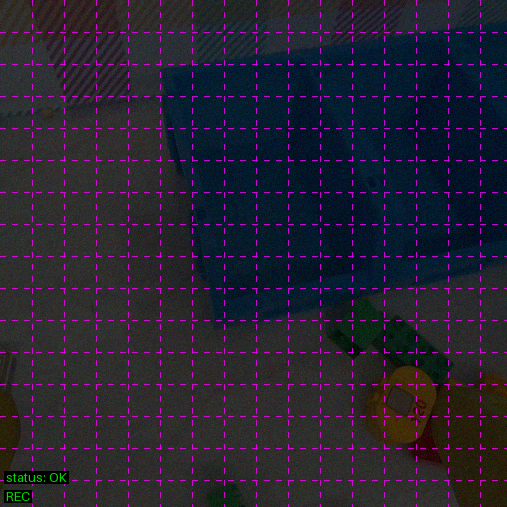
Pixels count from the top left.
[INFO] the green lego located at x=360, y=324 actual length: 48 millimetres
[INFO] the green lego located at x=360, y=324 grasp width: 33 millimetres
